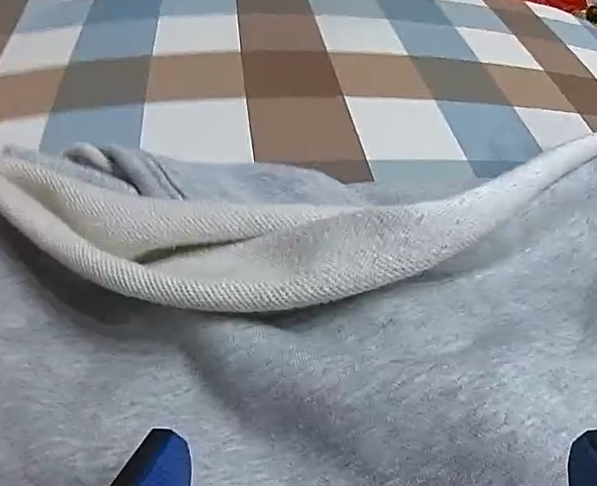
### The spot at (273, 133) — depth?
26.1cm

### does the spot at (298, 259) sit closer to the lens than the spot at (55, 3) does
yes

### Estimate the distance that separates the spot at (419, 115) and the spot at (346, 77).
5.1cm

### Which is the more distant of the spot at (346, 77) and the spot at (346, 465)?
the spot at (346, 77)

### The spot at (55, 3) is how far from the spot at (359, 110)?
25.2cm

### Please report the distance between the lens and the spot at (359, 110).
28.2cm

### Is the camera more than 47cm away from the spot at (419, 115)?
no

